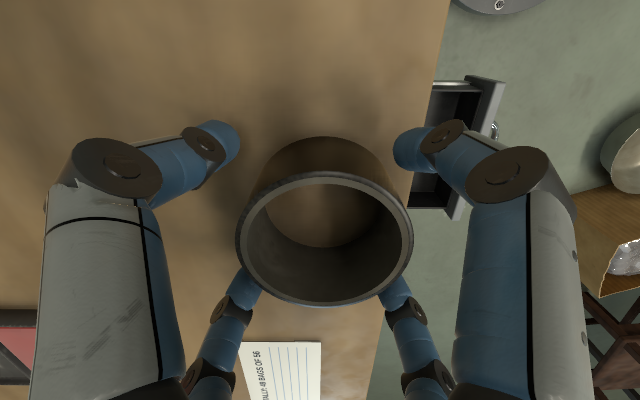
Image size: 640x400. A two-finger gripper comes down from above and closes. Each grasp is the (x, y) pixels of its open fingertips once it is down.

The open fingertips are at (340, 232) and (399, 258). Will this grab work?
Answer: Yes

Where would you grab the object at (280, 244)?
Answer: [[230, 215], [284, 214]]

